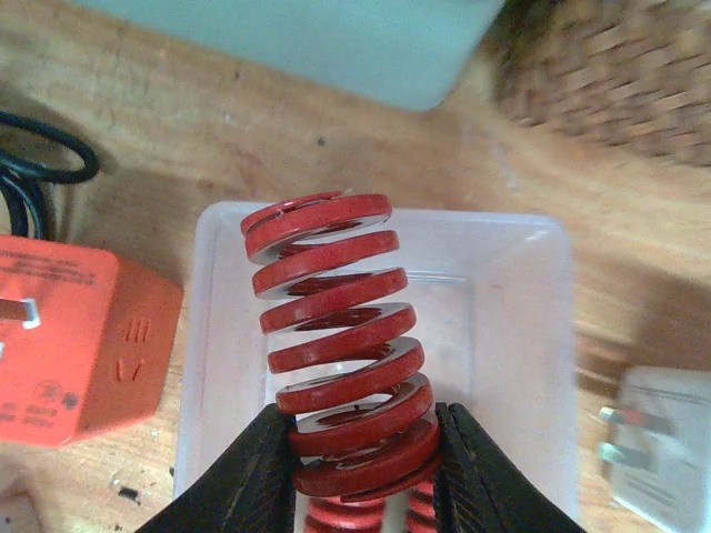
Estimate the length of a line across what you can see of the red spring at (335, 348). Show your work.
True span ≈ 2.6 cm
Edge pixels: (269, 363), (404, 333)
Apparent span = sqrt((404 - 269)^2 + (363 - 333)^2) = 138 px
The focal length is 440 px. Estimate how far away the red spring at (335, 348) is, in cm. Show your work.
Depth = focal length * true span / apparent span = 440 * 2.6 / 138 = 8.3 cm
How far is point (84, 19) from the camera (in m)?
0.210
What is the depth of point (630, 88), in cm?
16.1
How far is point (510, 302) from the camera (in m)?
0.155
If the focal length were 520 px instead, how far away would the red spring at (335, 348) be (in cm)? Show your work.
Depth = focal length * true span / apparent span = 520 * 2.6 / 138 = 9.8 cm
